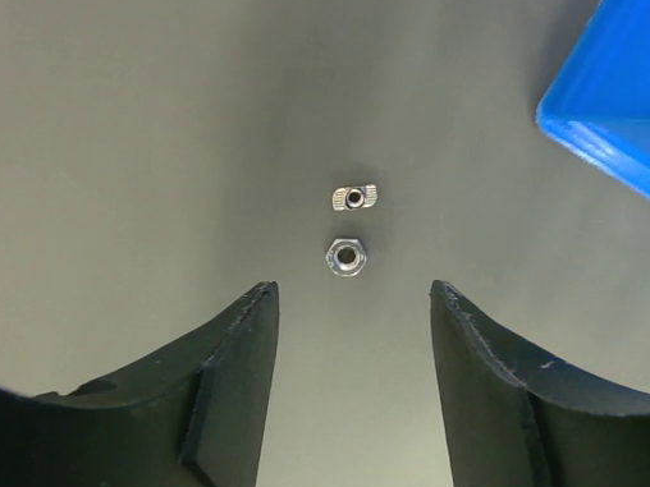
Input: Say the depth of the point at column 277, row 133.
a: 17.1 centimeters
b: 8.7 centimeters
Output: a
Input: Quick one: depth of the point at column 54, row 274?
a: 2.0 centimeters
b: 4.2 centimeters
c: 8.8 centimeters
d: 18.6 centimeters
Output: d
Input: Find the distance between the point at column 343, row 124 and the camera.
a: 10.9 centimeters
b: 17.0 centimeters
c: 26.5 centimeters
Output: b
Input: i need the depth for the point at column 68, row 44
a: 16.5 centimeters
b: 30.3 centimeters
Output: a
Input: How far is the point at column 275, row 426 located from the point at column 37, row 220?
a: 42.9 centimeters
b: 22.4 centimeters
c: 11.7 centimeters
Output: c
